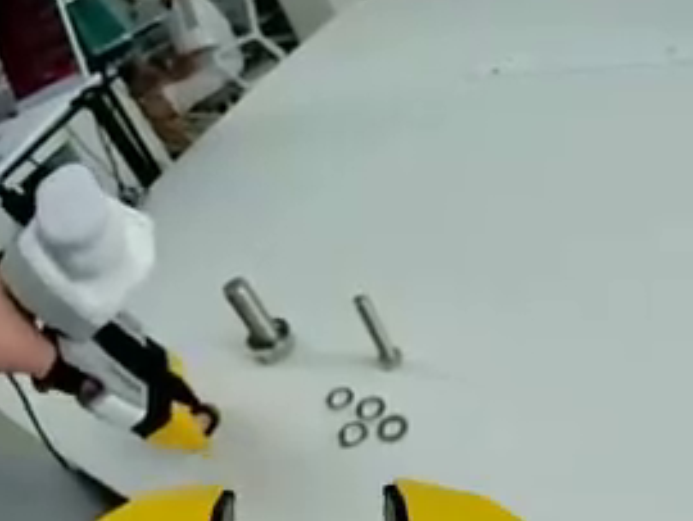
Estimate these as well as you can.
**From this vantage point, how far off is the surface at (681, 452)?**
Roughly 22.9 centimeters

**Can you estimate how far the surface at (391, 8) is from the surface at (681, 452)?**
Roughly 103.9 centimeters

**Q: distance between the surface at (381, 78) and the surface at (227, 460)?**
Roughly 59.7 centimeters

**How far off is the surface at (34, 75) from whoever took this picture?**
Roughly 80.8 centimeters

